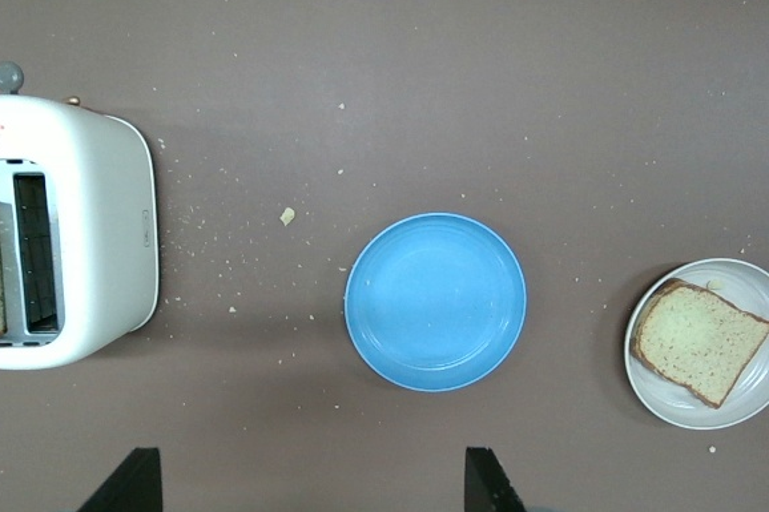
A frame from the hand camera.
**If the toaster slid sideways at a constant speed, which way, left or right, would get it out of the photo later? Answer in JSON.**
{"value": "right"}

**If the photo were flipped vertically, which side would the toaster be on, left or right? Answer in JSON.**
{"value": "left"}

